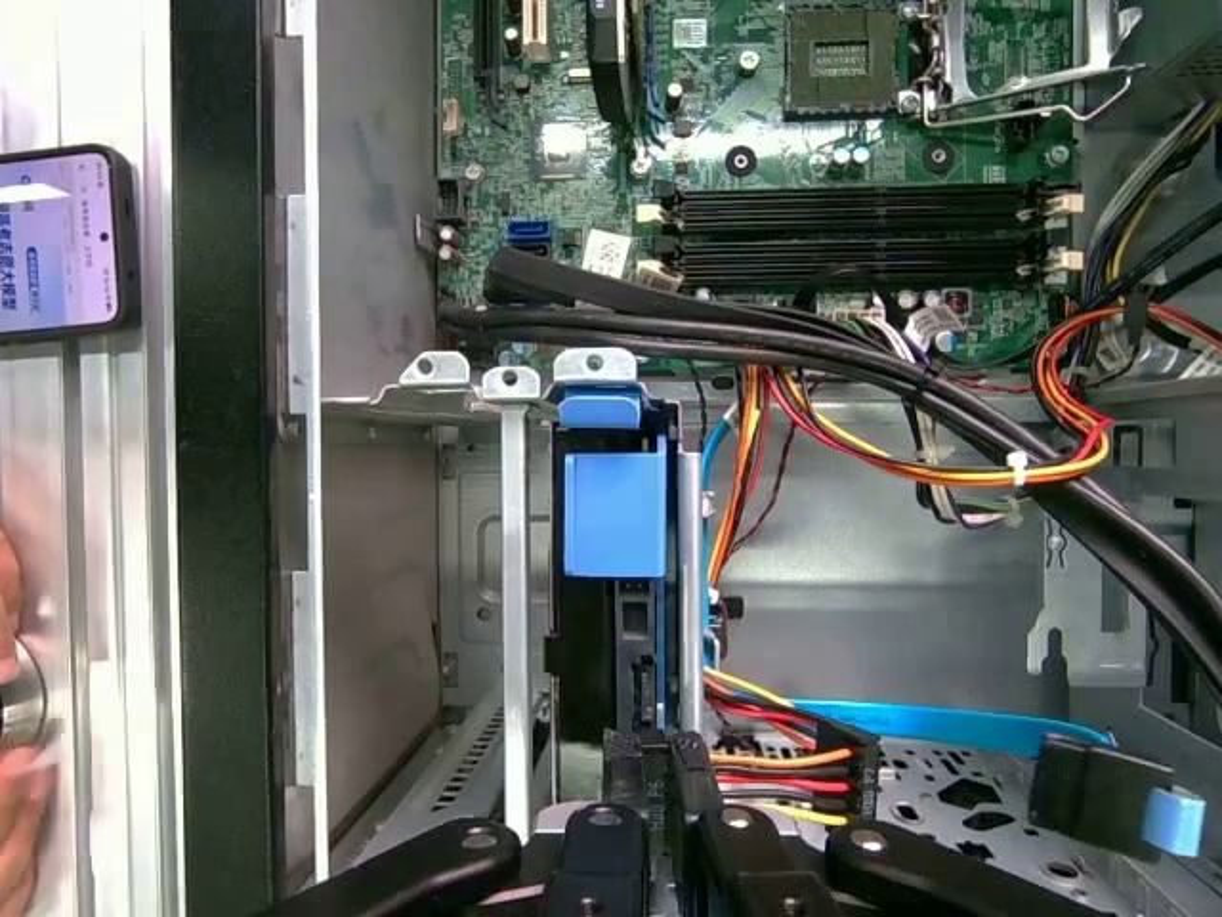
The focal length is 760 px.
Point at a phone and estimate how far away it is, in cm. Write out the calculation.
Location: (63, 239)
Endpoints: (70, 148), (70, 335)
Size in pixels = 335 - 148 = 187 px
True size ~ 7.9 cm
Distance from the camera = focal length * true size / size in pixels = 760 * 7.9 / 187 = 32.1 cm
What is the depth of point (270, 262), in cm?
14.9
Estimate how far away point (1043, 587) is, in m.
0.24
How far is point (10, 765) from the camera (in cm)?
32.5
